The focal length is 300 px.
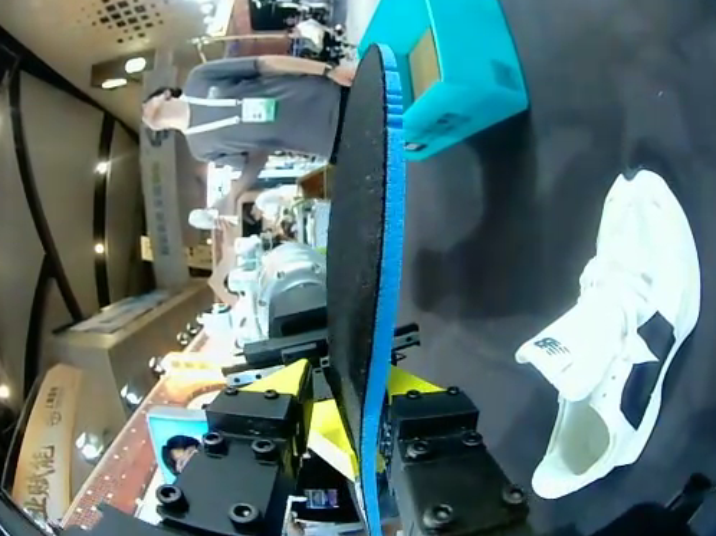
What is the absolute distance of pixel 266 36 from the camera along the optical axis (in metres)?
4.370

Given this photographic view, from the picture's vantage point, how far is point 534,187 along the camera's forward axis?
0.343m

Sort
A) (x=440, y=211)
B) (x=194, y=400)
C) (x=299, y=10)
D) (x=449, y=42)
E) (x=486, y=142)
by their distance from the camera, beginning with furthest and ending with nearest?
(x=299, y=10), (x=194, y=400), (x=440, y=211), (x=486, y=142), (x=449, y=42)

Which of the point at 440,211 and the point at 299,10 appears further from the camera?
the point at 299,10

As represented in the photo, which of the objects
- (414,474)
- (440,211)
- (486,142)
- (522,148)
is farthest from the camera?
(440,211)

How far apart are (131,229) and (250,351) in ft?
26.735

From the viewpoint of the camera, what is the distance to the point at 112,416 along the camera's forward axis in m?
3.606

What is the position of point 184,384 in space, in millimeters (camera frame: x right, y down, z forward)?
(-2772, 1939, 4076)

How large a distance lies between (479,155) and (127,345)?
625.9 cm

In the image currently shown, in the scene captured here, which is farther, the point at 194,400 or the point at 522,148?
the point at 194,400

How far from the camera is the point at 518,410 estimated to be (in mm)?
374

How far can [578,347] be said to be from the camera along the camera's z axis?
145mm

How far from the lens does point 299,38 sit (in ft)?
12.184

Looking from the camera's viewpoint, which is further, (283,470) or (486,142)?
(486,142)

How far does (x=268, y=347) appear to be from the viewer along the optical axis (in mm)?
188

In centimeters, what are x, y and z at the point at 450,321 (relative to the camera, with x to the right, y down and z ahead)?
(18.6, 10.8, 58.3)

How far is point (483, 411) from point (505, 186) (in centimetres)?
37.7

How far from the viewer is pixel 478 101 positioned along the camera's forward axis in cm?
32.9

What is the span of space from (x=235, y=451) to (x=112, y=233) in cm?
784.6

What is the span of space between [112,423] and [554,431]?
6235 millimetres

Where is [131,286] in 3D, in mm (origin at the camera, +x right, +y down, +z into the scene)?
(-5760, 566, 6159)

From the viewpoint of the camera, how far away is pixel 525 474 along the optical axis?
32.8 cm

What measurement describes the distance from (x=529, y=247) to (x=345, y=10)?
514.1 cm
